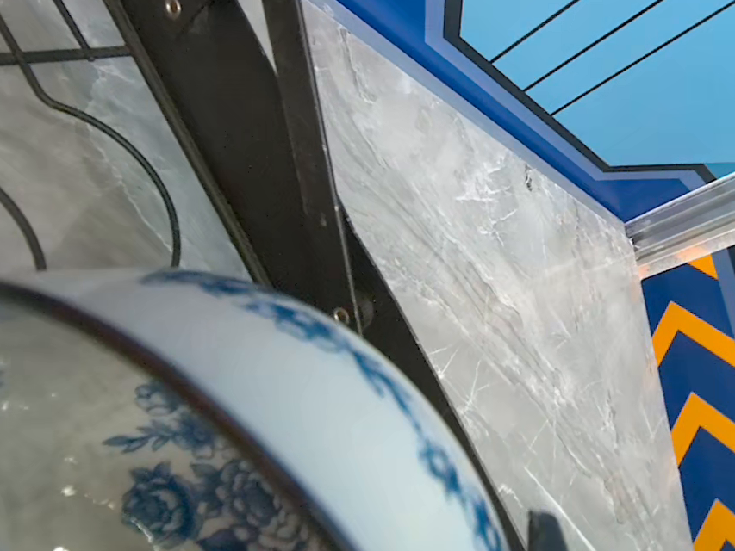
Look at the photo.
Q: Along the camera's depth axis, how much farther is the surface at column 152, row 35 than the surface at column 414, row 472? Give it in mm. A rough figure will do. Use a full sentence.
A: The depth offset of the surface at column 152, row 35 relative to the surface at column 414, row 472 is 120mm.
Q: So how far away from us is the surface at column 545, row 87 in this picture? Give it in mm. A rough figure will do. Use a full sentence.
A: Looking through the camera, the surface at column 545, row 87 is about 394mm away.
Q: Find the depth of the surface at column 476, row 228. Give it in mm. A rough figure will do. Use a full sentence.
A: The camera sees the surface at column 476, row 228 at a depth of 334mm.
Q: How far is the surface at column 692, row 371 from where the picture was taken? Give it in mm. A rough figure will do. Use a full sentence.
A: The distance between the lens and the surface at column 692, row 371 is 485mm.
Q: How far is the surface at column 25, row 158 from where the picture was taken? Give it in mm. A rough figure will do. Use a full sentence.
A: The surface at column 25, row 158 has a depth from the camera of 195mm.
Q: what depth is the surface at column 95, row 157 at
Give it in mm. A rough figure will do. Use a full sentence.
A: The surface at column 95, row 157 has a depth from the camera of 208mm.
